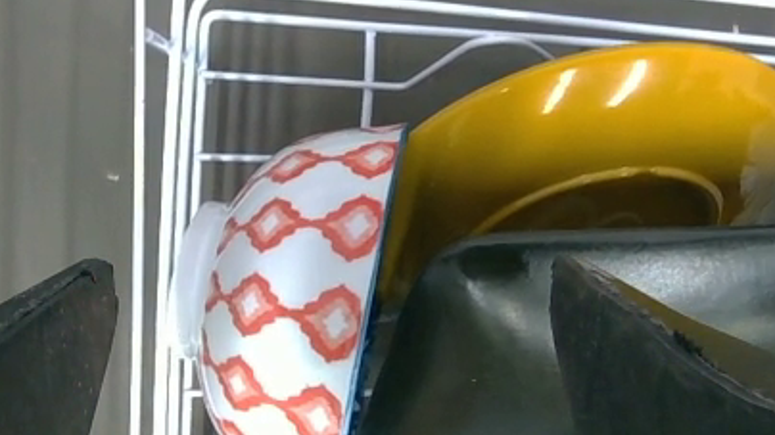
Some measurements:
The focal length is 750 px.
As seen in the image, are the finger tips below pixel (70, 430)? No.
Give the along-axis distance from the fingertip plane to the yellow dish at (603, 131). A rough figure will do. About 0.06 metres along the axis.
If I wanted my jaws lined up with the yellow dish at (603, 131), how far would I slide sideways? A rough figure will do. About 0.07 metres right, I think.
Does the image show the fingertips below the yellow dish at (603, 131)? Yes.
